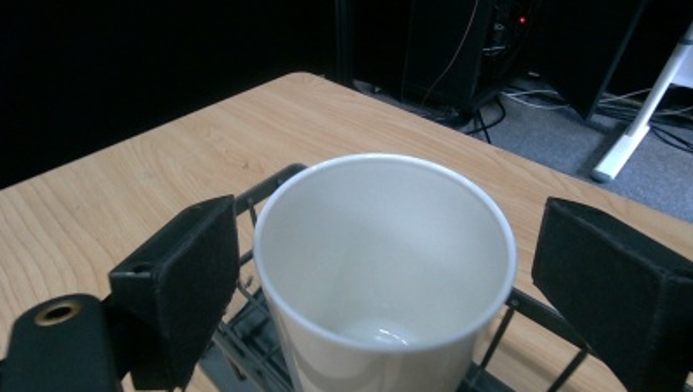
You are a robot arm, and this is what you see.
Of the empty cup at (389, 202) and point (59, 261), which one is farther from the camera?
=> point (59, 261)
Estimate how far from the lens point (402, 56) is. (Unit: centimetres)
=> 139.8 centimetres
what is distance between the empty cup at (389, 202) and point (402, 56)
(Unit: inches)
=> 54.5 inches
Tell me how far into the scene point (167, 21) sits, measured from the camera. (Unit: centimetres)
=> 99.8 centimetres
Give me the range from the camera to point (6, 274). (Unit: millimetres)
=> 278 millimetres
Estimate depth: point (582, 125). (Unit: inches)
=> 60.4 inches
